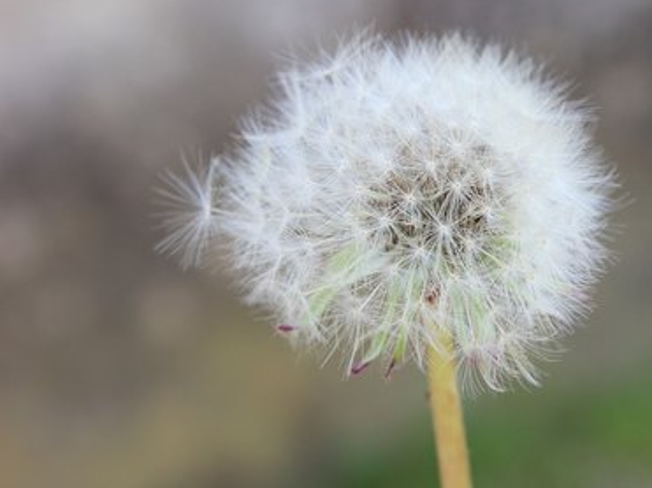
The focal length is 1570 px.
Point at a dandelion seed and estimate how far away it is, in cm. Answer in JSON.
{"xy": [408, 208], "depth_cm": 15.9}
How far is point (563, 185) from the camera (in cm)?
16.2
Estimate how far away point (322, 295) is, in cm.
16.1
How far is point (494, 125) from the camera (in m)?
0.163
